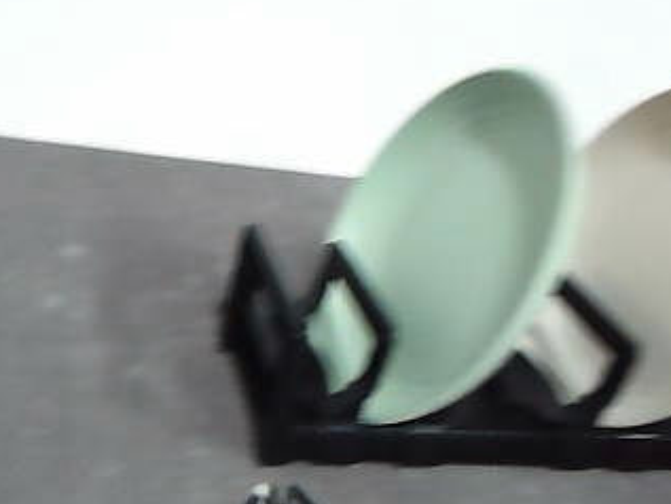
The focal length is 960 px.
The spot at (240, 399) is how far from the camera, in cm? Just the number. 52.4
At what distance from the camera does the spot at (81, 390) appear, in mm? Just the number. 494
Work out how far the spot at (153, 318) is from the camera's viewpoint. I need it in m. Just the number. 0.578
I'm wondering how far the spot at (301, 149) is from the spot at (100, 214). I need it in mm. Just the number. 240
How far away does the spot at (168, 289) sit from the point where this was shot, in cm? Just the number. 61.6
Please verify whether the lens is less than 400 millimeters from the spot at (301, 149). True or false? false
